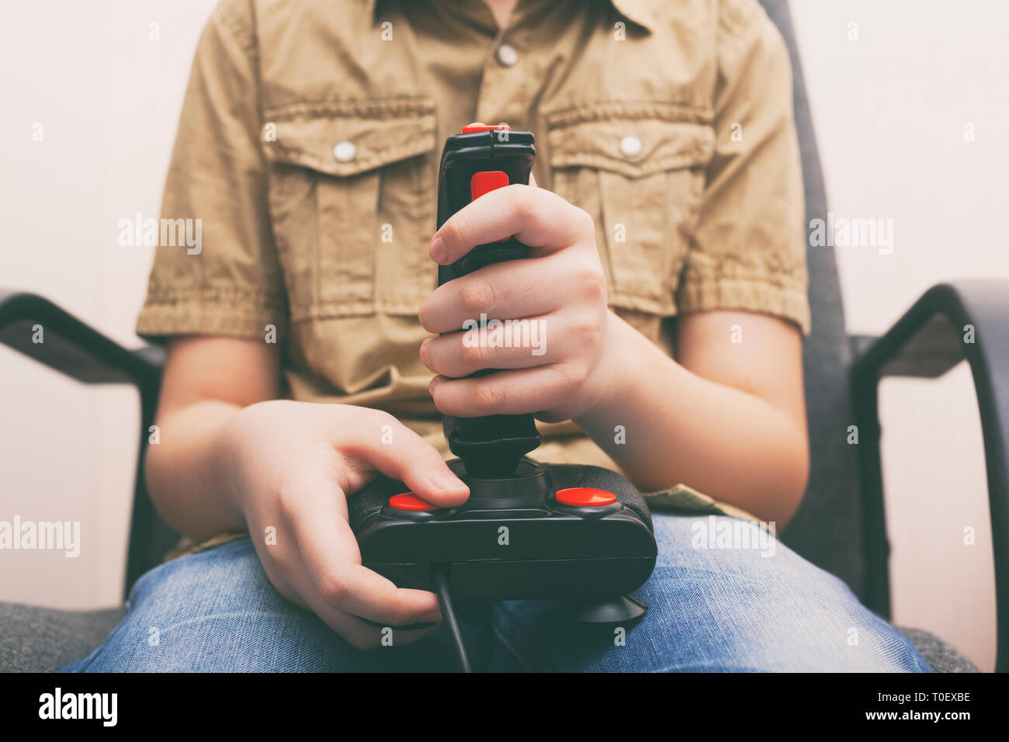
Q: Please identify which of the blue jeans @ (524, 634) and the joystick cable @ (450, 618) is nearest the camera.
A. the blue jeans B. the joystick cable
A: B.
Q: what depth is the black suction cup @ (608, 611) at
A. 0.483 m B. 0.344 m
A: B.
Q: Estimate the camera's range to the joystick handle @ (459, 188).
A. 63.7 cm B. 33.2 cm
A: B.
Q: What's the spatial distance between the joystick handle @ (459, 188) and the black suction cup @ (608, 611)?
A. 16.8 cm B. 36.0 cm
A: A.
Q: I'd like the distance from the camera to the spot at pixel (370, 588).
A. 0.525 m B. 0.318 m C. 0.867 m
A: B.
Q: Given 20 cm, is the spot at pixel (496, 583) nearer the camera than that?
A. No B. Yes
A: A.
